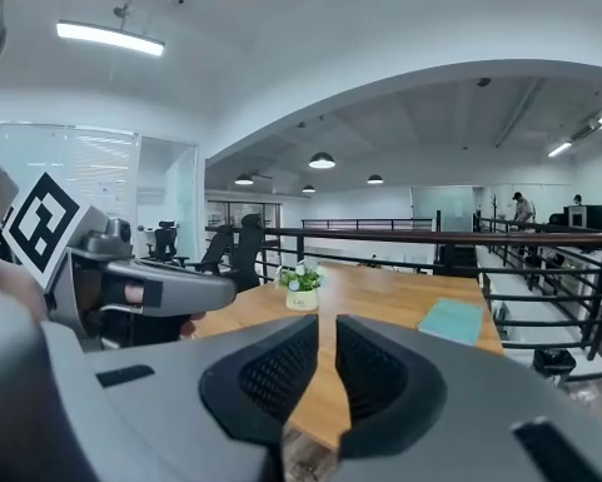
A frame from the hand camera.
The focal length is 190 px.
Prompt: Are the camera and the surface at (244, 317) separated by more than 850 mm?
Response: no

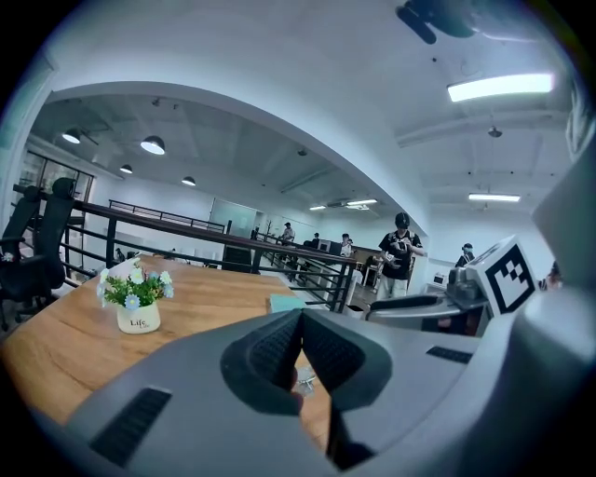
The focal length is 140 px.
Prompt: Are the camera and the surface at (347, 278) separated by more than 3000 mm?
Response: no

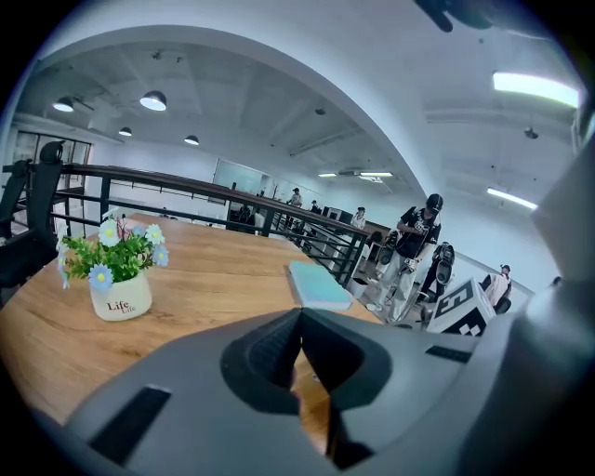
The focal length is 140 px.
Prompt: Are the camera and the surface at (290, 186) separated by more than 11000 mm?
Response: no

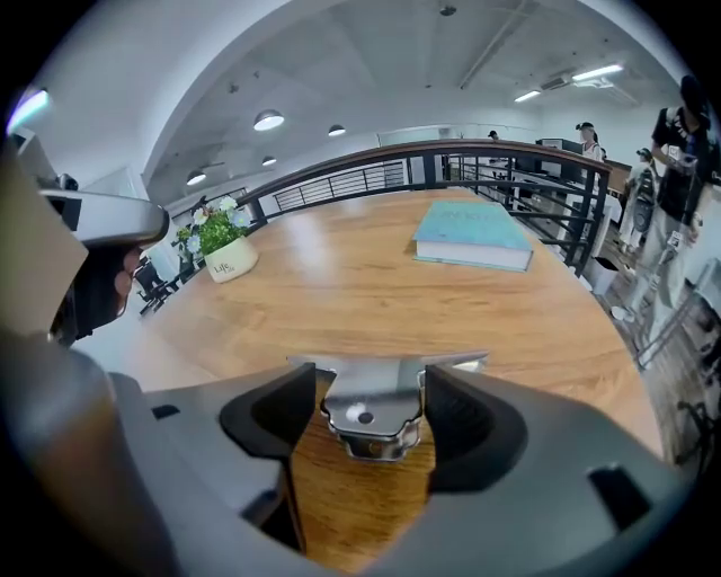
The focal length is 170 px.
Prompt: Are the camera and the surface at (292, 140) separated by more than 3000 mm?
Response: yes

